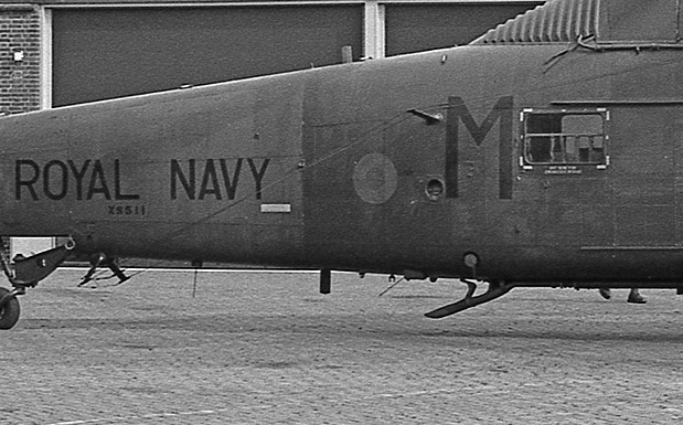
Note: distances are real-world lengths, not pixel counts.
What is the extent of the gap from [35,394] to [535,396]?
11.3 ft

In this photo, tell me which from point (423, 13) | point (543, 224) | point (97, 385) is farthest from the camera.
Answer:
point (423, 13)

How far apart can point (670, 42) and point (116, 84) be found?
58.6ft

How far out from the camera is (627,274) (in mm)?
18052

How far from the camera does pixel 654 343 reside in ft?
61.1

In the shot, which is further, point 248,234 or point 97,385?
point 248,234

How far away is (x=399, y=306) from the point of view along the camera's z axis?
79.6ft

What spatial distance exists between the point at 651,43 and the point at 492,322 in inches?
184

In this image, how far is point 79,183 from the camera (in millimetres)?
19517

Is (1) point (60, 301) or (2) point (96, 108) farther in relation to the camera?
(1) point (60, 301)

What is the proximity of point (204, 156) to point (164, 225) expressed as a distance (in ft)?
2.45

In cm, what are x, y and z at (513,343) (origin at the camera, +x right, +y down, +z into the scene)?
(152, 116, 1854)

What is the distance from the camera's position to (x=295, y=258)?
19.2 metres

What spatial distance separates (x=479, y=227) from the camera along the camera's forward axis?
60.3ft

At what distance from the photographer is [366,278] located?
3035 cm

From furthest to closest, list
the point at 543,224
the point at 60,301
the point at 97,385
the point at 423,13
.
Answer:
the point at 423,13 → the point at 60,301 → the point at 543,224 → the point at 97,385

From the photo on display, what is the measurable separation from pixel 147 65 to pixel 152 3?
39.6 inches

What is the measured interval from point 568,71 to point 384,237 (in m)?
2.22

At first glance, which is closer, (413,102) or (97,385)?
(97,385)

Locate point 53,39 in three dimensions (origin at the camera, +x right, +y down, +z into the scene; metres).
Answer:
(-4.72, -2.85, 34.77)

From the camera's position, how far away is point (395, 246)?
735 inches

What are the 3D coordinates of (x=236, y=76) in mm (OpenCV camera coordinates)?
(-1685, -2189, 33924)

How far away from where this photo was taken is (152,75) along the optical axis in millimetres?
34172
